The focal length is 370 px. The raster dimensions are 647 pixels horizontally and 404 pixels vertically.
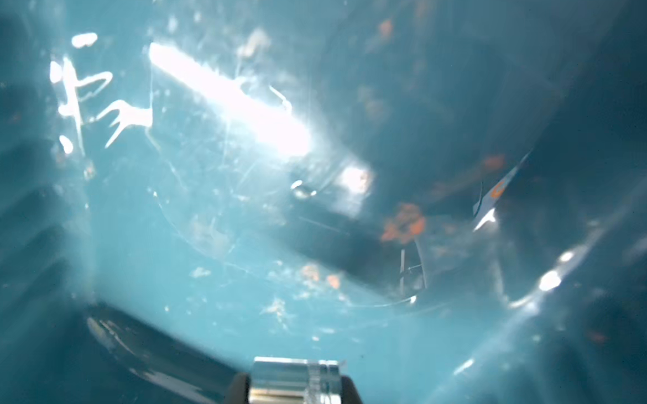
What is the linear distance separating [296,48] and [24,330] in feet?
0.386

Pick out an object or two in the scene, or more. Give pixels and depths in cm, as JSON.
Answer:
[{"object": "box floor", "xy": [205, 233], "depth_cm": 10.7}, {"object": "chrome socket", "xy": [292, 396], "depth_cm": 8.5}]

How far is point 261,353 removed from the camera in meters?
0.135

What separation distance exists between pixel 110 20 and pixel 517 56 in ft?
0.267

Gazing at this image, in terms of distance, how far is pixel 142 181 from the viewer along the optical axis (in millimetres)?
99

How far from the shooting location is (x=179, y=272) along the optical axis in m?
0.118

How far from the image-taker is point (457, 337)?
0.374ft

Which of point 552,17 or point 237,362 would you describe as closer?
point 552,17

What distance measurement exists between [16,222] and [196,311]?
0.202ft

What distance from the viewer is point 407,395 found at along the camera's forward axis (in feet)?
0.436

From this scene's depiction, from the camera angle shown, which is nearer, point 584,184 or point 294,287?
point 584,184

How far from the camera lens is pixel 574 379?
0.318 feet

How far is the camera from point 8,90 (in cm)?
7.5

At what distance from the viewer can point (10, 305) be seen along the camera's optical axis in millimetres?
99

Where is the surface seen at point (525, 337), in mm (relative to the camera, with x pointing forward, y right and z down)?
(107, 53, 34)

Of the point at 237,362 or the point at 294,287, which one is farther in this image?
the point at 237,362

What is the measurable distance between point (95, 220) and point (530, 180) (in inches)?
4.64

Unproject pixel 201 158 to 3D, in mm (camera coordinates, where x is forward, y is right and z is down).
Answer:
(93, -32, -11)
